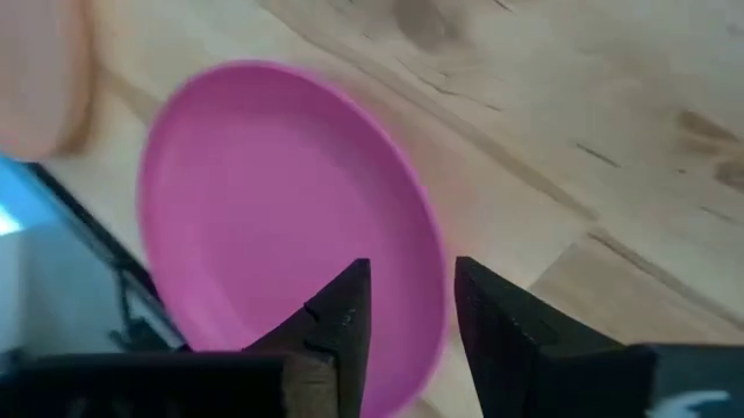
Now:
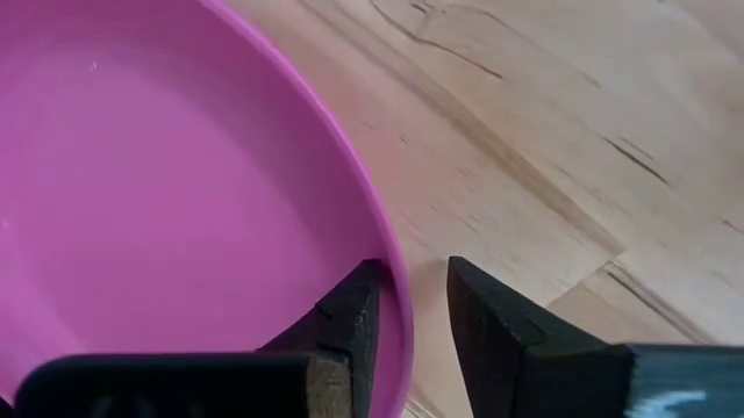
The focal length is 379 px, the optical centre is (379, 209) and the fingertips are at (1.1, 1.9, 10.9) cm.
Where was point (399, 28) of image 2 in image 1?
[431, 86]
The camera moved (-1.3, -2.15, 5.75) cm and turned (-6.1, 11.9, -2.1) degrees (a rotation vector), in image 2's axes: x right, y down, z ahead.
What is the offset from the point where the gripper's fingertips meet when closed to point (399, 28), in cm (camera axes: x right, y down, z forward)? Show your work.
Same point in image 1: (431, 86)
Lens distortion: small
Corrected for the turn = (431, 86) rotated by (6.1, -11.9, 2.1) degrees = (358, 41)
Parallax in x = 358 - 399 = -41 px
Pixels from centre = 358 - 379 = -21 px
Depth = (focal length × move right - pixels from centre × move ahead) / parallax = (379 × (-1.3) - (-21) × 5.75) / (-41) = (-492.7 - (-120.75)) / (-41) = -371.95 / (-41) = 9.1 cm
Right of the camera = (x - centre x) × depth / focal length = (399 - 379) × 9.1 / 379 = 0.5 cm
Down from the camera = (y - centre y) × depth / focal length = (28 - 209) × 9.1 / 379 = -4.3 cm
From the fingertips = (right, down, depth) - fingertips = (0.5, -4.3, 9.1) - (1.1, 1.9, 10.9) = (-0.6, -6.2, -1.8) cm
Is that point where the fingertips would close? no
